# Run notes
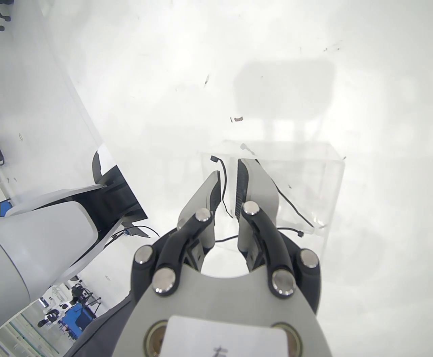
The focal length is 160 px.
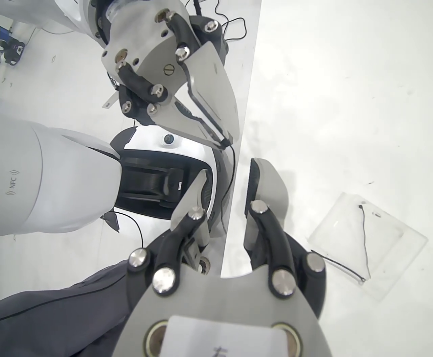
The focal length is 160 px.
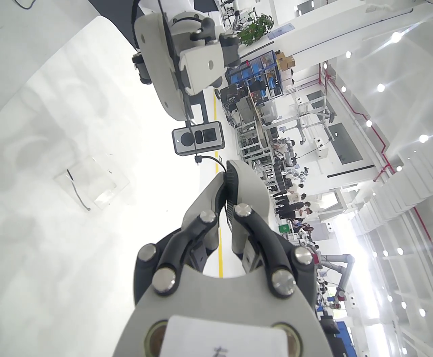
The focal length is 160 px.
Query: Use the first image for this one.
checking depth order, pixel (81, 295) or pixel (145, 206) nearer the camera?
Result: Pixel (145, 206) is closer to the camera.
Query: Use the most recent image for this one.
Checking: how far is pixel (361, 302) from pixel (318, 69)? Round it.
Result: Around 844 cm.
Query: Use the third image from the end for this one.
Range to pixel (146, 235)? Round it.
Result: Maybe 95 cm.
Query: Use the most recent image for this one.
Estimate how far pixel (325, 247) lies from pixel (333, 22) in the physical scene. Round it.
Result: 681 cm or so.
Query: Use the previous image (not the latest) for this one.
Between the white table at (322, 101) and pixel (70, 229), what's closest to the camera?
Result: That would be the white table at (322, 101).
